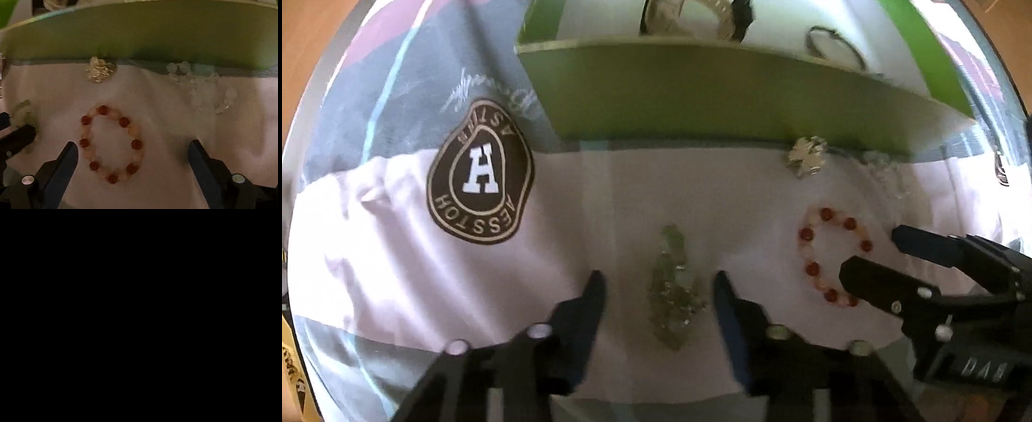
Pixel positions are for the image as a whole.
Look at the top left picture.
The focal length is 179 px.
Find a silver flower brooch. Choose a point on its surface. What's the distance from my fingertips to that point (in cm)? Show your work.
Where the fingertips would meet: at (135, 146), depth ~ 12.9 cm
Silver flower brooch: at (100, 70), depth ~ 14.1 cm
Forward = object depth - fingertip depth = 14.1 - 12.9 = 1.2 cm
Right of the fingertips ~ -2.8 cm
Down from the fingertips ~ -5.8 cm
Total distance = sqrt(forward**2 + right**2 + down**2) = sqrt(1.2**2 + (-2.8)**2 + (-5.8)**2) = 6.6 cm
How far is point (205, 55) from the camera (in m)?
0.109
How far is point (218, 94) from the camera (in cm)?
11.6
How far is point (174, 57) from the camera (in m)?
0.123
